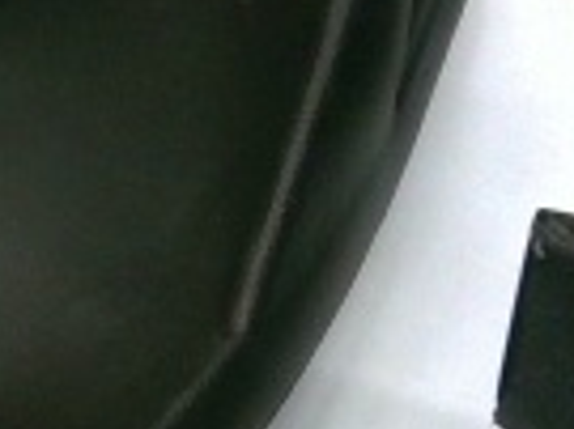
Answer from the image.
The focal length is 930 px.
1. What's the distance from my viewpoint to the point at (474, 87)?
approximately 23.5 centimeters
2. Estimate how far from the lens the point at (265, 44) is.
approximately 19.7 centimeters
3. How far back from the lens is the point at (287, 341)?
approximately 13.8 centimeters
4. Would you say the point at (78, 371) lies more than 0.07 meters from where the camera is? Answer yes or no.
yes
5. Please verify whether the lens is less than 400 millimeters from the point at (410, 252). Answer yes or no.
yes
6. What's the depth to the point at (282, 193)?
approximately 14.1 centimeters
